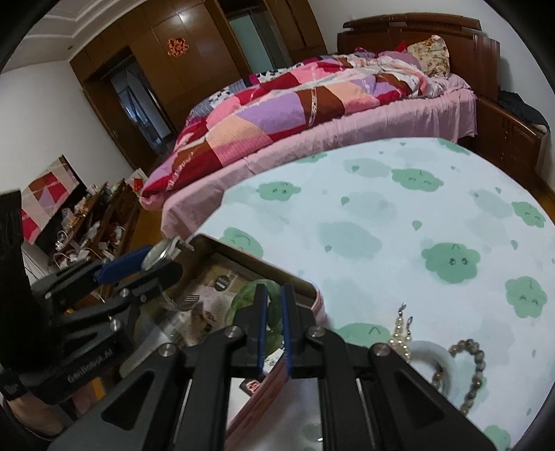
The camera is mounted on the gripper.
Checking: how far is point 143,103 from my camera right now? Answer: 314.0 centimeters
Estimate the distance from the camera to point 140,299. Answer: 11.0 centimeters
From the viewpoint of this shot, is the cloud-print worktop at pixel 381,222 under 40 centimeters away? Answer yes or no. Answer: Yes
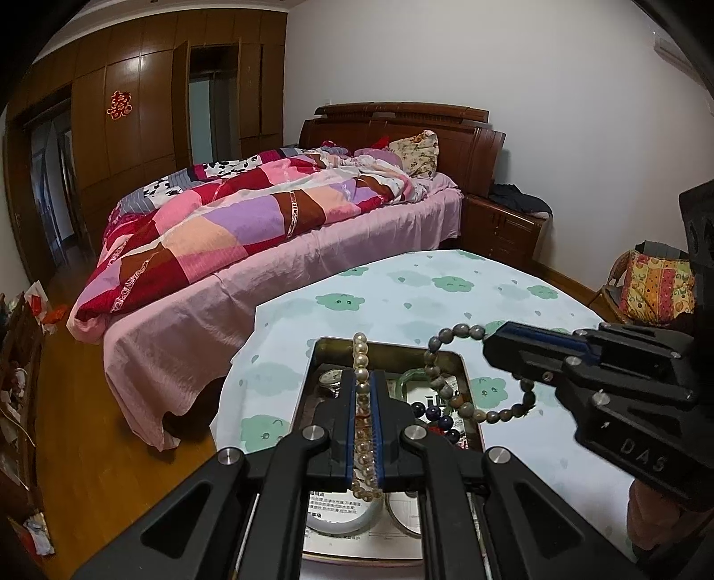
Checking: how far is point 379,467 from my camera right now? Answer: 7.1 centimeters
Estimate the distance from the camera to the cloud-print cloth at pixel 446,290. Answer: 42.9 centimeters
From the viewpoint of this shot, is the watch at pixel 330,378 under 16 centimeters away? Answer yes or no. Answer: No
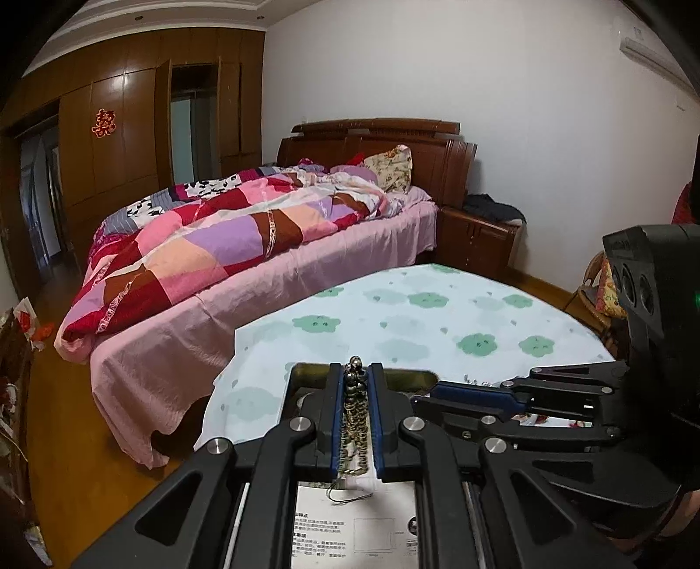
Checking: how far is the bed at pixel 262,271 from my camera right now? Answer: 86.2 centimeters
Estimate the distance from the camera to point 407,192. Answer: 167.5 centimeters
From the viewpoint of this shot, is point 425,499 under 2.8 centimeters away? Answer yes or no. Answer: No
